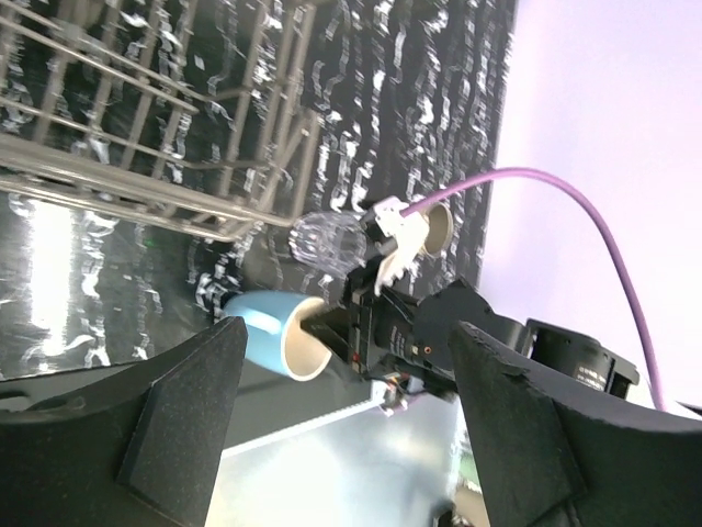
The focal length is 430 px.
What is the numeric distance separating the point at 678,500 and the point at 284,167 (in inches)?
19.37

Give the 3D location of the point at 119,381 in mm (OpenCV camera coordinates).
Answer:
(-46, 23, 84)

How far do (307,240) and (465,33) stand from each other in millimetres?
483

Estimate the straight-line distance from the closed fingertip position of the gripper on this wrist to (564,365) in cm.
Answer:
23.6

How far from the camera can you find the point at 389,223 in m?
0.347

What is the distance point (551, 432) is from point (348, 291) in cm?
31.4

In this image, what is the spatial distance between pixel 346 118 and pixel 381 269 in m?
0.278

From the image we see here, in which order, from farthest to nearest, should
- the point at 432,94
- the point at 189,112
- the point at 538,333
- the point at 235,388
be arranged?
the point at 432,94 → the point at 189,112 → the point at 538,333 → the point at 235,388

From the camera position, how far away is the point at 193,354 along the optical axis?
101mm

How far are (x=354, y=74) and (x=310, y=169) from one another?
0.142m

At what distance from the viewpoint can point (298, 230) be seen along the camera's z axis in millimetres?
527

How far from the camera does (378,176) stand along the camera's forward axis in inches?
24.45

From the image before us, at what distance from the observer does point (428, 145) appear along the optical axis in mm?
697

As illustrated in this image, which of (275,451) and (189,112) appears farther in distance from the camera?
(275,451)

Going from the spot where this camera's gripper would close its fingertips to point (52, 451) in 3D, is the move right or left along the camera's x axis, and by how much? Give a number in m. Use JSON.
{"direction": "left", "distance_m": 0.035}

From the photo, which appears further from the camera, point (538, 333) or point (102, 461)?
point (538, 333)

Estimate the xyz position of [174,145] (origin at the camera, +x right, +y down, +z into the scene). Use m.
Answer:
(-0.169, -0.116, 0.403)

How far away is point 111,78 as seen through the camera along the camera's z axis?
356 millimetres

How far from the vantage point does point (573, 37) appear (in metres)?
0.824

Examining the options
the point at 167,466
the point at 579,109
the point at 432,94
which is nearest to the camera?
the point at 167,466

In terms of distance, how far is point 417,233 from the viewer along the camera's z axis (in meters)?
0.362

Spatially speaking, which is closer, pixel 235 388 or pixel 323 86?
pixel 235 388

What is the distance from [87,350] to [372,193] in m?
0.400

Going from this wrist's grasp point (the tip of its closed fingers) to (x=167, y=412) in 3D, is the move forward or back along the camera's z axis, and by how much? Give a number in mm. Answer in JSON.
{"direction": "back", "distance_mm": 65}

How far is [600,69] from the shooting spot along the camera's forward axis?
2.597ft

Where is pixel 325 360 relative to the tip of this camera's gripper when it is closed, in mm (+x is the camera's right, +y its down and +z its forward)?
(-27, 78, 300)

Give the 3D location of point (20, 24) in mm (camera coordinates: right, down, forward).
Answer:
(-241, -176, 308)
